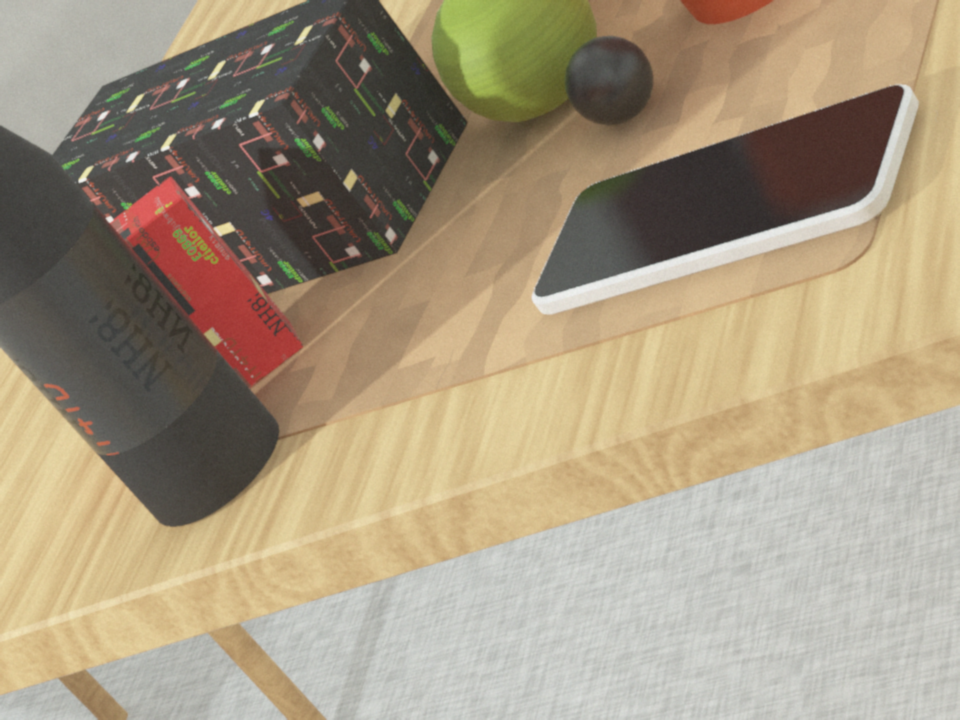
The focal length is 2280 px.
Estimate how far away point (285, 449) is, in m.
0.865
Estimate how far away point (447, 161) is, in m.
0.974
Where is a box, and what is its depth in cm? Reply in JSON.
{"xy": [279, 138], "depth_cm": 91.0}
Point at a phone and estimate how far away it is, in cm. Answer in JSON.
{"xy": [730, 200], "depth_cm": 79.0}
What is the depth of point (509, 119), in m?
0.939
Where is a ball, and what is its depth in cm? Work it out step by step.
Location: (609, 80)
Edges: (577, 111), (640, 48)
Span in pixels = √((640 − 577)² + (111 − 48)²) = 89 px
True span ≈ 3.4 cm
Depth = focal length × true span / span in pixels = 2280 × 3.4 / 89 = 87.1 cm
